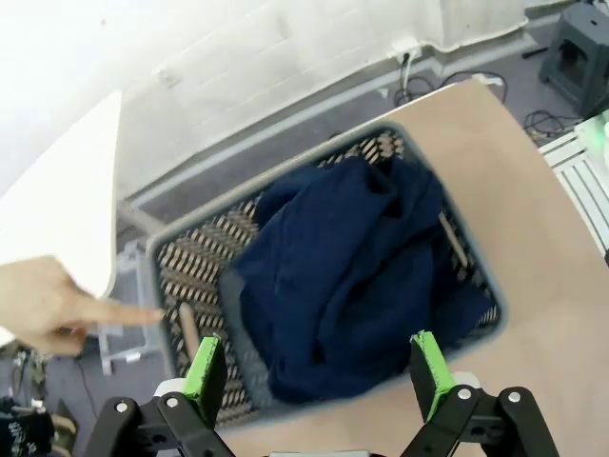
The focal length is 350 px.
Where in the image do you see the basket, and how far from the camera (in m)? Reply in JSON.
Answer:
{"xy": [157, 276], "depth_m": 0.351}

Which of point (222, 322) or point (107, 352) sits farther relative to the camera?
point (107, 352)

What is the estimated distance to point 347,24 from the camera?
4.266ft

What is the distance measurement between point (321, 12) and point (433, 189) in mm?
1297

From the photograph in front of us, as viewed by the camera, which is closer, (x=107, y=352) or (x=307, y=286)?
(x=307, y=286)

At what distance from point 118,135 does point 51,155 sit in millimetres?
349

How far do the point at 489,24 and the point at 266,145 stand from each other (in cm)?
130.2

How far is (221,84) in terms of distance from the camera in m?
1.418

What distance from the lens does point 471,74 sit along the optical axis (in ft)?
4.706

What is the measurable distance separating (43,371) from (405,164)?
105.69 inches

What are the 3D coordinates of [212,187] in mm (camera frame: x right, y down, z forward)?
(-480, -221, 1734)

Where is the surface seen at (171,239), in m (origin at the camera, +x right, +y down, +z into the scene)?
(-0.147, 0.011, 0.361)

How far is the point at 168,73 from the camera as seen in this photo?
1.277m

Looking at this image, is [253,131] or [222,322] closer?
[222,322]

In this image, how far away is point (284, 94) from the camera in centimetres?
158.6

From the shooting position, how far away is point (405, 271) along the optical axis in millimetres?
234

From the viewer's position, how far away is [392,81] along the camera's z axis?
1573mm

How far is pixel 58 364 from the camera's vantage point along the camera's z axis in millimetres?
1742
